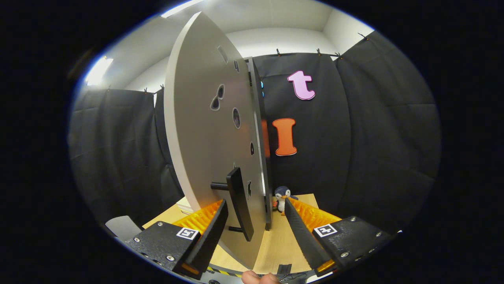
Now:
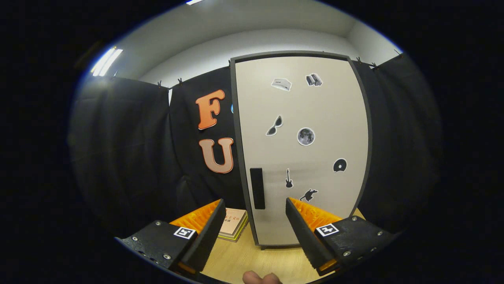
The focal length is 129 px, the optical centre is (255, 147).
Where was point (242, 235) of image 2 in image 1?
hidden
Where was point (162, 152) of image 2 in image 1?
[149, 146]
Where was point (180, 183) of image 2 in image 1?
[164, 172]
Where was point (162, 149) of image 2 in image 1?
[149, 143]
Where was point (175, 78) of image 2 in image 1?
[158, 84]
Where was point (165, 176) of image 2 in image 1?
[151, 166]
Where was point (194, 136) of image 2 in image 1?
hidden
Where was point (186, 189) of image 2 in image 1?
[169, 177]
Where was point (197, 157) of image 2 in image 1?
hidden
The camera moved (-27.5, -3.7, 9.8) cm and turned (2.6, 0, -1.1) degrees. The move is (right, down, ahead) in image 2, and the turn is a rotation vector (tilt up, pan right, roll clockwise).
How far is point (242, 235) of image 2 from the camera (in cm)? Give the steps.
Same point in image 1: hidden, so can't triangulate
Depth by eye ≈ 56.2 cm
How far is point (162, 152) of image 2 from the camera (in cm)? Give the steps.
Same point in image 1: (149, 146)
Lens distortion: too large to triangulate
Depth by eye ≈ 81.4 cm
